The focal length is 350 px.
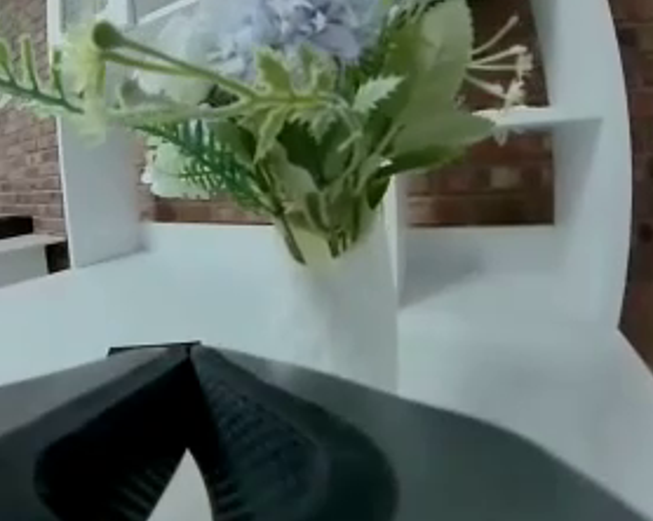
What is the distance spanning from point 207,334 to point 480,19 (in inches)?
28.08

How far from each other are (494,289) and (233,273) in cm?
45.0

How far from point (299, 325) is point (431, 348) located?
0.972 feet

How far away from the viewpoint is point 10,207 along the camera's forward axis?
1211 mm

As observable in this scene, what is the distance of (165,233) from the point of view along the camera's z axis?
0.851m

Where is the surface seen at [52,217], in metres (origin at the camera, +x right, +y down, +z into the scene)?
(-1.053, -0.128, 1.108)

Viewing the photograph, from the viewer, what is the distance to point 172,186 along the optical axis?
0.151 m

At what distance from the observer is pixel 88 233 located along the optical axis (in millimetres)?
709

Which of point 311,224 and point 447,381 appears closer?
point 311,224

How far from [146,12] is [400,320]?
0.669 m

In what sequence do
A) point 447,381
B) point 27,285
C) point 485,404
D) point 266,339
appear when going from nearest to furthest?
point 485,404 → point 447,381 → point 266,339 → point 27,285

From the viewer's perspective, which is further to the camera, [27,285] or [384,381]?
[27,285]

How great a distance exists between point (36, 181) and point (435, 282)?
1.463 meters

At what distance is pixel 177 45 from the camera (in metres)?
0.093

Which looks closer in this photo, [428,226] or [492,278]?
[492,278]

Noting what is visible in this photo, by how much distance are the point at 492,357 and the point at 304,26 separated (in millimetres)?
393

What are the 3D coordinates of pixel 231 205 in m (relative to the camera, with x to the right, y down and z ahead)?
(-0.227, -0.131, 0.845)

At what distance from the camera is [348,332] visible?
0.171m

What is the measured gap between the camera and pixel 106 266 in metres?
0.725

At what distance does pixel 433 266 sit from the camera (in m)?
0.668

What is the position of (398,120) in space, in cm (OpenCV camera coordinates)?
(2.7, -4.7, 12.3)

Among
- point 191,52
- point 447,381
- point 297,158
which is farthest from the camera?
point 447,381

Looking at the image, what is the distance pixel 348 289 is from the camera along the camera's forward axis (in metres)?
0.168
